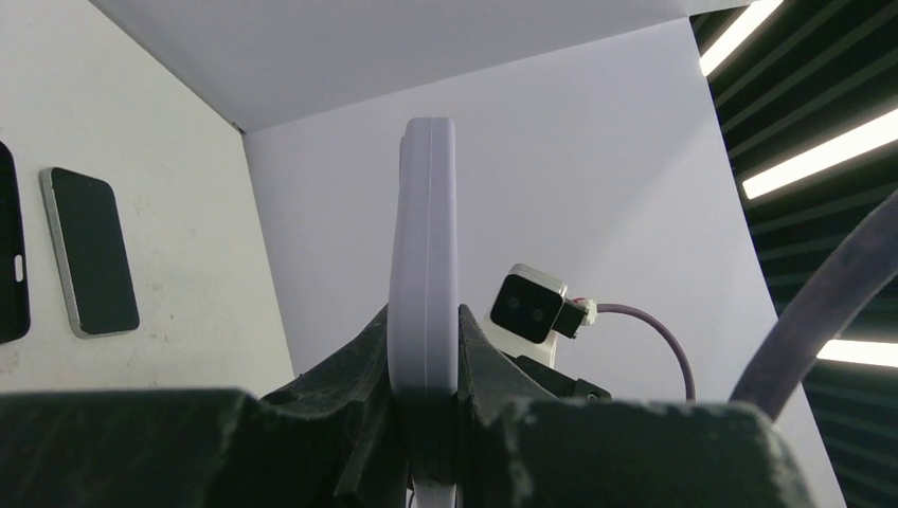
Looking at this picture, how long is the phone near x=79, y=196? No need to be exact. Tell me briefly. -> 15 cm.
